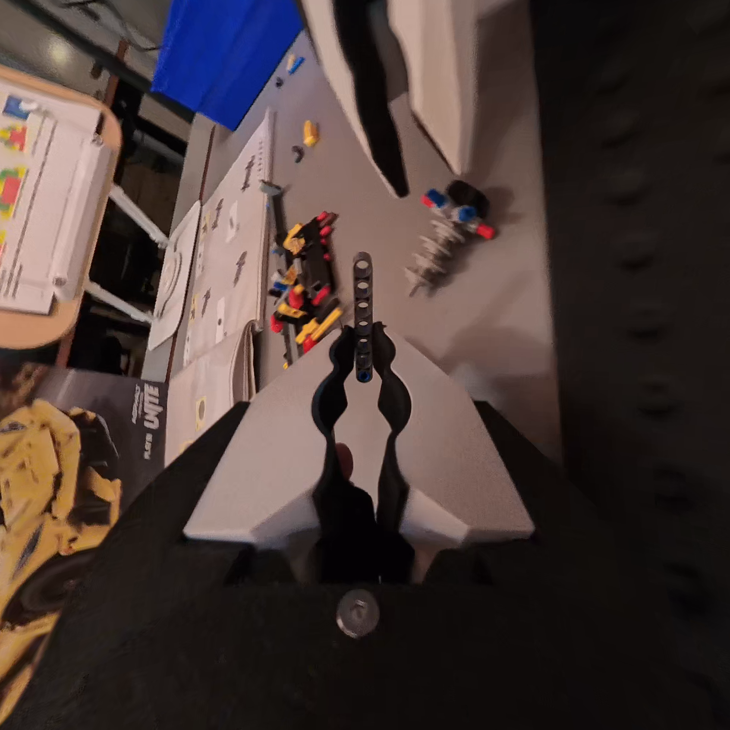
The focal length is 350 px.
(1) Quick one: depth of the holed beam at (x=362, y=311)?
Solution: 13.8cm
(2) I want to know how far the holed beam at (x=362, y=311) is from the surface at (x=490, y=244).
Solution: 7.1cm
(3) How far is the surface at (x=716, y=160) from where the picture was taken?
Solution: 9.2cm
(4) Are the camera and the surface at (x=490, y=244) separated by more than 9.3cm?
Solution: yes
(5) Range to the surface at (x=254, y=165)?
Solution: 39.8cm
